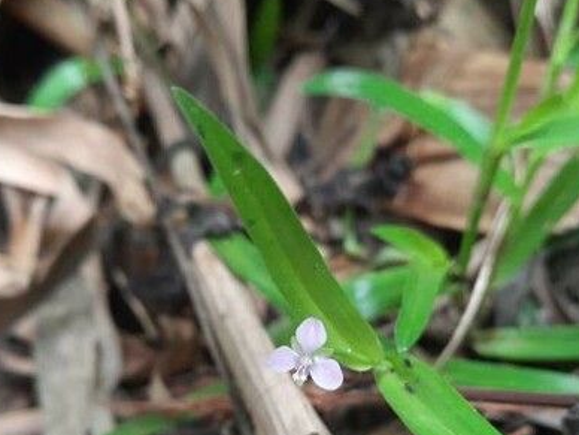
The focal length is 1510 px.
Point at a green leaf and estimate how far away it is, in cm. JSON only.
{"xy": [282, 241], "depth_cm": 24.0}
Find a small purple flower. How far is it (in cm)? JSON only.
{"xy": [308, 358], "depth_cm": 24.0}
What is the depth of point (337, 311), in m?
0.247
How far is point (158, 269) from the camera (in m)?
0.345
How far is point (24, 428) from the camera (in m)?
0.324
